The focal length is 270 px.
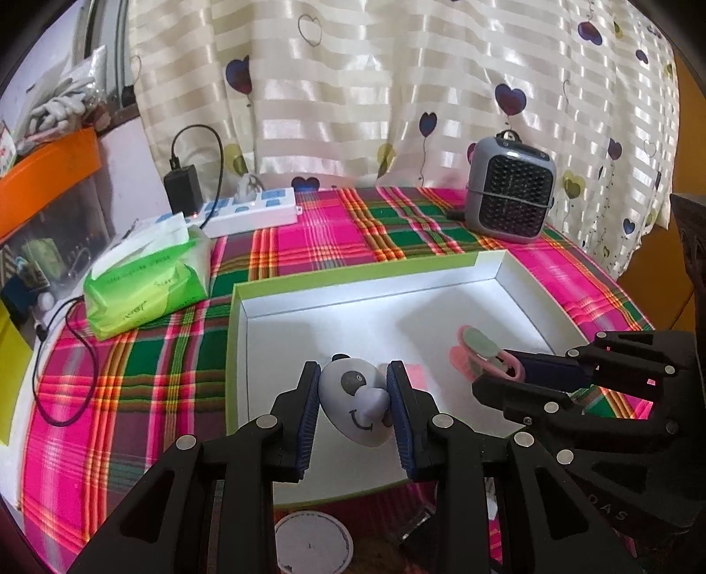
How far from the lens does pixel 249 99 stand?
290mm

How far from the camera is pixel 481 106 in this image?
355mm

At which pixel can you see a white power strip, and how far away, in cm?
(252,212), 31.1 cm

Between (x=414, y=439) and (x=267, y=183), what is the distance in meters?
0.42

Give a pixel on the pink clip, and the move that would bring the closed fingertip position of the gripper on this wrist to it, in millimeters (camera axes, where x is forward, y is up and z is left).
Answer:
(479, 358), offset (-1, 4, -66)

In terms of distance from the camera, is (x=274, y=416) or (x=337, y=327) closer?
(x=274, y=416)

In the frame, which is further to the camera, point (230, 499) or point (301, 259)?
point (301, 259)

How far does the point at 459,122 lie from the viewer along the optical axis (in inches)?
14.50

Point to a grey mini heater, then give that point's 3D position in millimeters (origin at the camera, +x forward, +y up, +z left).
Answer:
[510, 194], at (276, 129, -193)

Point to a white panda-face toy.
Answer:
(358, 404)

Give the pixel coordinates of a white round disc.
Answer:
(313, 545)

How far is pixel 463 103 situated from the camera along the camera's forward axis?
344mm

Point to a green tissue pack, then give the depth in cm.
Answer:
(146, 274), 19.7 cm

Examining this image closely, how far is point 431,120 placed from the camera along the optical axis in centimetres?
35.5

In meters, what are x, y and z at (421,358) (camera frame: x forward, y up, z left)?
(0.184, -0.041, -0.048)

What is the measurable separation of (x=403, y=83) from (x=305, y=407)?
0.43 meters

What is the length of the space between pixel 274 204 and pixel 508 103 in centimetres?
46.2

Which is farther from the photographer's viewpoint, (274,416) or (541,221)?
(541,221)

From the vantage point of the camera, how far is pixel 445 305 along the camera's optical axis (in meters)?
0.22

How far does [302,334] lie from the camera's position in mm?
197

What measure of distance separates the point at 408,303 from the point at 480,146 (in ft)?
0.72

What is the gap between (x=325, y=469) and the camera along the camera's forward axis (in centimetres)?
12.6

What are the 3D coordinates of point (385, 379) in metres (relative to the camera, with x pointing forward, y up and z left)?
(0.120, -0.036, -0.015)
